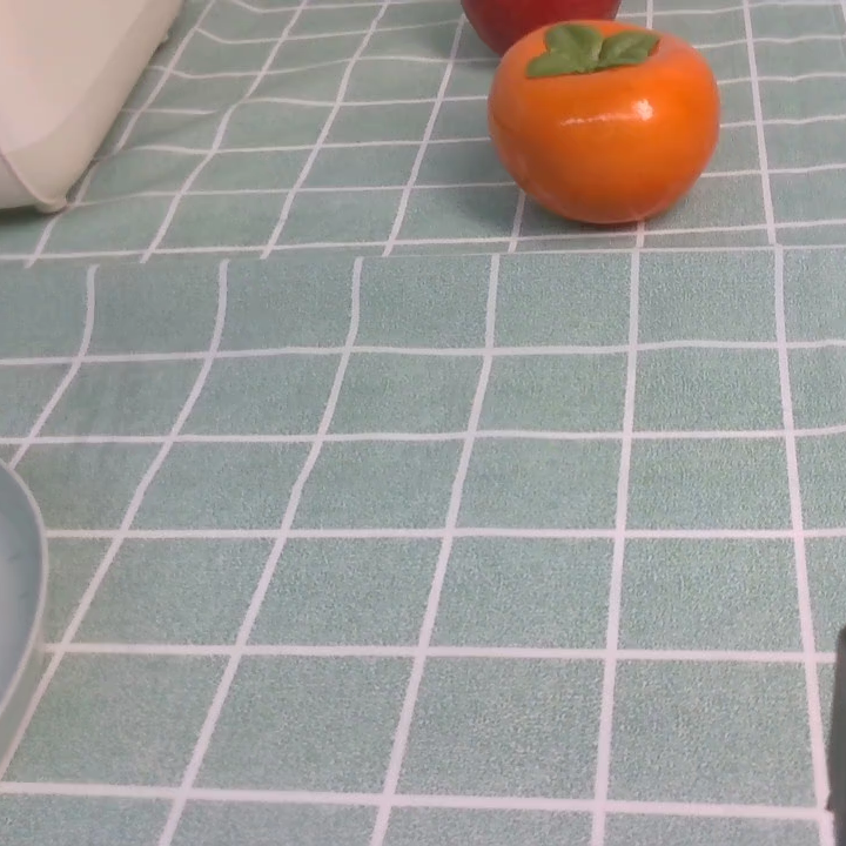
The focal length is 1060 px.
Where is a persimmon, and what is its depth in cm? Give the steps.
Pixel: (603, 123)
Opposite edges: (497, 69), (705, 167)
Apparent size = sqrt((705 - 497)^2 + (167 - 69)^2) = 230 px
True size: about 8.3 cm
Distance from the camera = focal length * true size / apparent size = 1060 * 8.3 / 230 = 38.3 cm
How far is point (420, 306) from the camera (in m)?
0.36
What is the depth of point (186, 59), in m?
0.55
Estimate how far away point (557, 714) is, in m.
0.25
